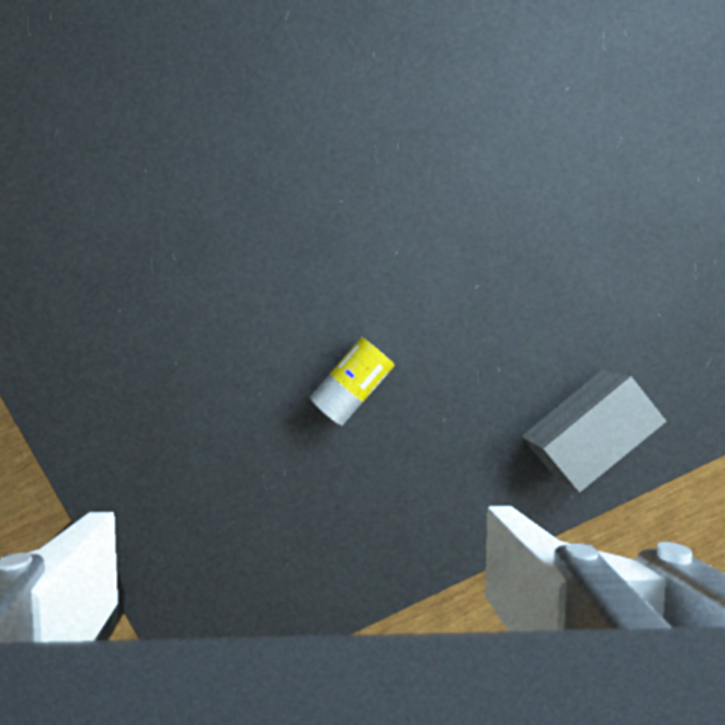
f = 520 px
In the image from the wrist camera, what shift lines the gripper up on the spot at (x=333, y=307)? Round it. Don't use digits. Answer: right by two centimetres, up by six centimetres
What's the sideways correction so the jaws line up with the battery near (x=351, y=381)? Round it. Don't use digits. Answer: right by four centimetres
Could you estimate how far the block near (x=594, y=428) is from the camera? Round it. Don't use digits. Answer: thirty-eight centimetres
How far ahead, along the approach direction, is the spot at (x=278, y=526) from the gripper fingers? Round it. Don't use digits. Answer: thirty centimetres
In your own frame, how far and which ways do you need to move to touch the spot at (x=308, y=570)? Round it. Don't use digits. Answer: right by one centimetre, down by sixteen centimetres, forward by thirty centimetres
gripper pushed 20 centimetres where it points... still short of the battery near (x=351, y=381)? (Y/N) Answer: Y
